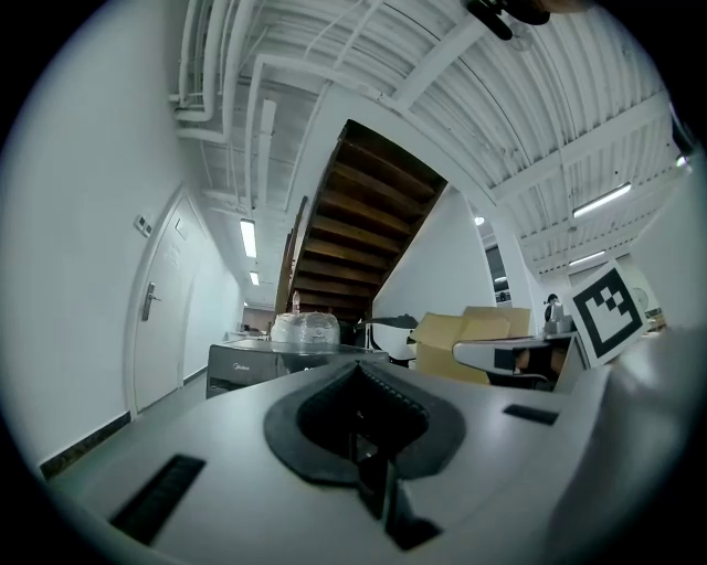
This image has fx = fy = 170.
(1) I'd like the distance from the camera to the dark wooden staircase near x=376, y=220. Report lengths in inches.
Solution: 66.7 inches.
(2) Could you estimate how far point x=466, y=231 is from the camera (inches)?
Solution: 57.0 inches.
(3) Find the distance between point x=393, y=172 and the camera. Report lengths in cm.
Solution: 143.5 centimeters.
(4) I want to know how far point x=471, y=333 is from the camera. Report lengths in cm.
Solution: 77.0 centimeters.
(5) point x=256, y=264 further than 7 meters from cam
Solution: No.
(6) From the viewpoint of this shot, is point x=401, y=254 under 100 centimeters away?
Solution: No.
